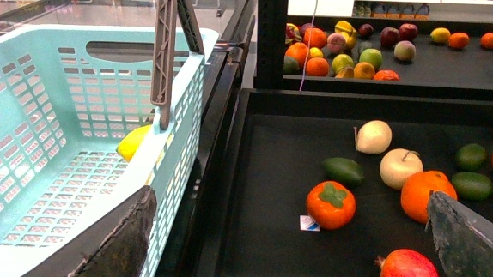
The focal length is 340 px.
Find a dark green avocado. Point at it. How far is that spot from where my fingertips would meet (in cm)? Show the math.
Where the fingertips would meet: at (290, 200), depth ≈ 10.2 cm
Dark green avocado: at (343, 169), depth ≈ 69.4 cm
Forward = object depth − fingertip depth = 69.4 − 10.2 = 59.2 cm
Right of the fingertips ≈ 15.9 cm
Down from the fingertips ≈ 6.2 cm
Total distance = √(forward² + right² + down²) = √(59.2² + 15.9² + 6.2²) = 61.6 cm
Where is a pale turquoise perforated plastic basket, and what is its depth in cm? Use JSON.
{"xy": [73, 99], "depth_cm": 51.3}
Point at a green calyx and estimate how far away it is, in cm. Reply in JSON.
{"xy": [331, 195], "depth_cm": 60.2}
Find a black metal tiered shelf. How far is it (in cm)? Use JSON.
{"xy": [270, 262], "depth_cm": 55.0}
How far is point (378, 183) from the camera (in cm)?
71.4
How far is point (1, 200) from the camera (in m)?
0.402
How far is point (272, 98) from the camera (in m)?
0.921
